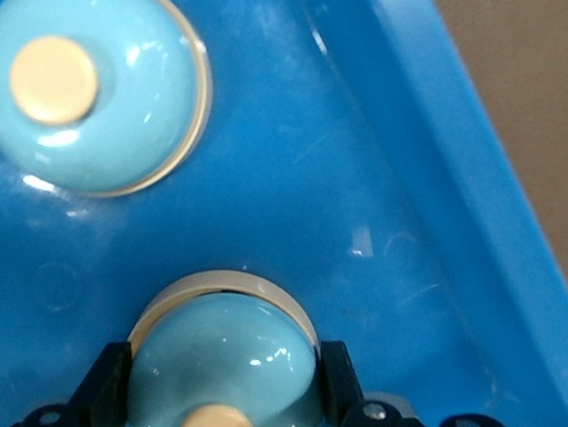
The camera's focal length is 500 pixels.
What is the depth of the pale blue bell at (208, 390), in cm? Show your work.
True size ~ 5.2 cm
Edges: (129, 390), (318, 390)
Apparent size = 318 - 129 = 189 px
Depth = focal length * true size / apparent size = 500 * 5.2 / 189 = 13.8 cm
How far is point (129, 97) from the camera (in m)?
0.120
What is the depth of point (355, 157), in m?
0.159
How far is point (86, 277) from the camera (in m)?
0.165
